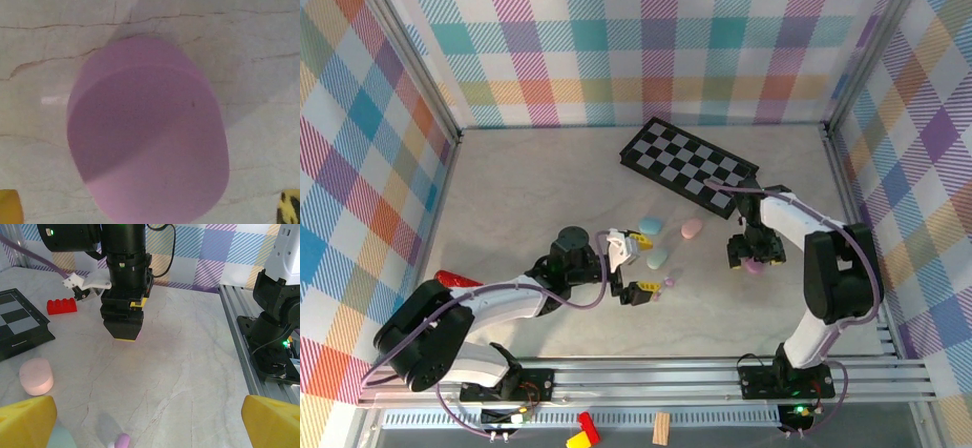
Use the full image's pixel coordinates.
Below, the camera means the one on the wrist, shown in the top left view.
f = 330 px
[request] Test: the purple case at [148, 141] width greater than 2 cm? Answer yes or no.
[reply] Yes
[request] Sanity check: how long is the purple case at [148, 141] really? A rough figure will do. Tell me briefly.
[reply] The maximum extent of the purple case at [148, 141] is roughly 6 cm.
